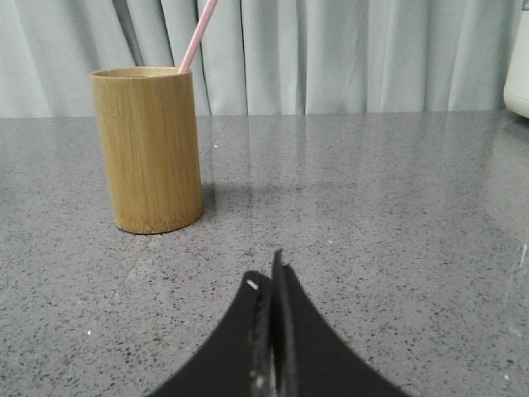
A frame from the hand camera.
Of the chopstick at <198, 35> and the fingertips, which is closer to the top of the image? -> The chopstick at <198, 35> is nearer the top of the image than the fingertips.
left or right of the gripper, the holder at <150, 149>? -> Confirmed: left.
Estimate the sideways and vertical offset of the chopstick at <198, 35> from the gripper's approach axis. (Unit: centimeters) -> Go 5.6 centimeters to the left and 7.1 centimeters up.
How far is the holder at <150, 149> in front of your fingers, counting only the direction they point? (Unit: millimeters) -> About 213 millimeters along the axis.
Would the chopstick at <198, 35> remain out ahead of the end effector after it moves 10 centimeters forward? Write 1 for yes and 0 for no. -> 1
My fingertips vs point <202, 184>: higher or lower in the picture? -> The fingertips are lower in the picture.
